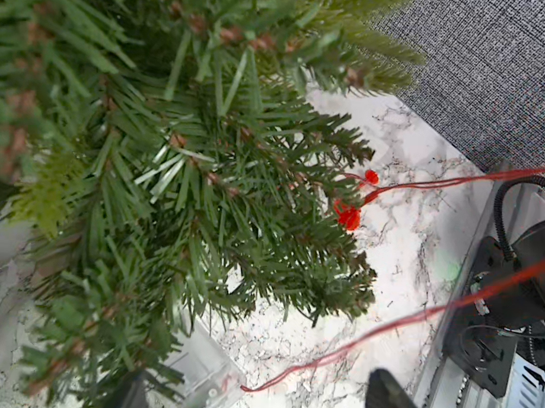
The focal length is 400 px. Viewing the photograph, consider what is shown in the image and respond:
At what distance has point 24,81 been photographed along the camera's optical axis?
0.228 feet

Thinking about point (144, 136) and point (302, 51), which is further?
point (144, 136)

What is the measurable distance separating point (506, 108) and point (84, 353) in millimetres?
729

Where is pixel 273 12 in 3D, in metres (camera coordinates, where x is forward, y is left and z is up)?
(0.087, 0.000, 0.041)

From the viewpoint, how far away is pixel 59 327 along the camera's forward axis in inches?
4.38

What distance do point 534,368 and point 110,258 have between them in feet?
1.696

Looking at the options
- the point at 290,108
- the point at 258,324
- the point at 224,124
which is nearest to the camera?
the point at 224,124

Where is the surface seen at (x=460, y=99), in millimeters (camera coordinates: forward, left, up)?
(700, -324, 174)

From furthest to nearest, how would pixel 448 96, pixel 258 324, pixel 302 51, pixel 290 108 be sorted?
1. pixel 448 96
2. pixel 258 324
3. pixel 290 108
4. pixel 302 51

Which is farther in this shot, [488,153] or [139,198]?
[488,153]

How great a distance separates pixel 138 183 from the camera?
0.139 metres

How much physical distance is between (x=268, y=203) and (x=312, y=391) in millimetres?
251

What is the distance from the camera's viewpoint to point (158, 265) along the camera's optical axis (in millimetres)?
138

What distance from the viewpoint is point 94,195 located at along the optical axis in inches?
5.17

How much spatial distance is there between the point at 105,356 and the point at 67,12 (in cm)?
9.4

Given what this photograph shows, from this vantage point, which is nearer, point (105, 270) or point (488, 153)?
point (105, 270)

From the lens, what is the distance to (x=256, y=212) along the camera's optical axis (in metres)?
0.158

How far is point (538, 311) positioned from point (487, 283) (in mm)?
54

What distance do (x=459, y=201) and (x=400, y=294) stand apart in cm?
21.3

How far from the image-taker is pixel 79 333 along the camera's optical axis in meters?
0.112

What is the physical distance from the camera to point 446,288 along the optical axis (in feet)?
1.623

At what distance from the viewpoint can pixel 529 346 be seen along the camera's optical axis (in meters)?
0.497

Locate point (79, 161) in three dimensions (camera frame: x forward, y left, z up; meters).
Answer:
(0.125, 0.063, 0.013)
